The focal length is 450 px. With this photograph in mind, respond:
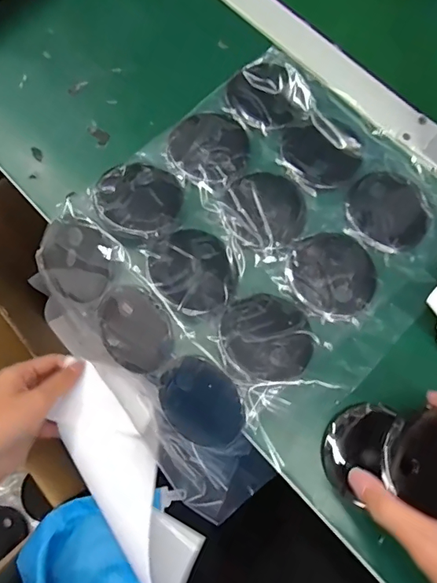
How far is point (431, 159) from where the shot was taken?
16.93 inches

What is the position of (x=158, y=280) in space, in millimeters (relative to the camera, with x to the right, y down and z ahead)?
(-49, -9, 369)

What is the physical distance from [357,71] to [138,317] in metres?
0.33

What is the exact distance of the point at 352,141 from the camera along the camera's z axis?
42.4 centimetres

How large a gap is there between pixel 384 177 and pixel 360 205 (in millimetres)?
38

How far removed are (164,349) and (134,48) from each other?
0.32 m

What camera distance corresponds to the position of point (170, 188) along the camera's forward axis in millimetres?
409

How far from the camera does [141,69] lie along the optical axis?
18.26 inches

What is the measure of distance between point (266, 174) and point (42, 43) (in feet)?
0.91

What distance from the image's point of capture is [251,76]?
0.45 meters

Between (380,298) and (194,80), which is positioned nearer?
(380,298)

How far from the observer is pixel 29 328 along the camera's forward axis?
0.78 m

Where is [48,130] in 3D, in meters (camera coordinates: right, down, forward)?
(-0.166, -0.157, 0.439)

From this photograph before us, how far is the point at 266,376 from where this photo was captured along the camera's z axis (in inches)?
13.72

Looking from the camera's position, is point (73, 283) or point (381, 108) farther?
point (381, 108)

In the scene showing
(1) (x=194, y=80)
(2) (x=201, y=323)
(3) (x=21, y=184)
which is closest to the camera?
(2) (x=201, y=323)

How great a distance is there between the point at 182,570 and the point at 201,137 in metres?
0.41

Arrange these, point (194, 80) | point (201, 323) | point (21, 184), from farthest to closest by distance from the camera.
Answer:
1. point (194, 80)
2. point (21, 184)
3. point (201, 323)

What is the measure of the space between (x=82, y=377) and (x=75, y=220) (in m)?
0.18

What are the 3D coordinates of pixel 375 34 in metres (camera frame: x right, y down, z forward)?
(0.329, -0.539, 0.946)

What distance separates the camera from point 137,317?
37.6cm

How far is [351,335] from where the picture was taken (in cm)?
37.5
